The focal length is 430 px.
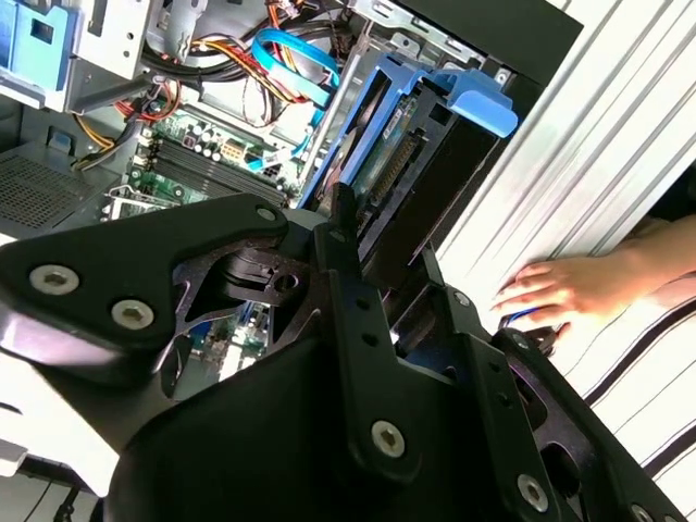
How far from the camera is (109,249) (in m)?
0.075

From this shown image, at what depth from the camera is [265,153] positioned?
41.5 cm

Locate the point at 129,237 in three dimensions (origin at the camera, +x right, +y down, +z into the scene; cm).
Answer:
(-4.1, -0.4, 8.1)

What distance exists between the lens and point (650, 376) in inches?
20.92

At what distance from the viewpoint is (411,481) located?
0.063 m

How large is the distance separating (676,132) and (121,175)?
562 mm

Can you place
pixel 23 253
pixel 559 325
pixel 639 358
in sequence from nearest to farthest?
pixel 23 253, pixel 559 325, pixel 639 358

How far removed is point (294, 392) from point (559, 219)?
0.474 m

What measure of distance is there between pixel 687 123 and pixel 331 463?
52.3cm

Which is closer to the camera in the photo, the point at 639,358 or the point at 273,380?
the point at 273,380

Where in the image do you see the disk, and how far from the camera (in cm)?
(419, 179), 12.6 cm

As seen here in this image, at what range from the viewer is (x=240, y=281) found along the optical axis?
0.112m

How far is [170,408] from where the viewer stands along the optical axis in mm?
64

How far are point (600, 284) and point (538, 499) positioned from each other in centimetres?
46.8

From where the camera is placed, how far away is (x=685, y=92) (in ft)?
1.352

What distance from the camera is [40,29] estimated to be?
0.750ft

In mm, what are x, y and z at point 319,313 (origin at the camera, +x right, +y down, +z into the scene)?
(-6, 12, 94)

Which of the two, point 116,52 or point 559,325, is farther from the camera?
point 559,325
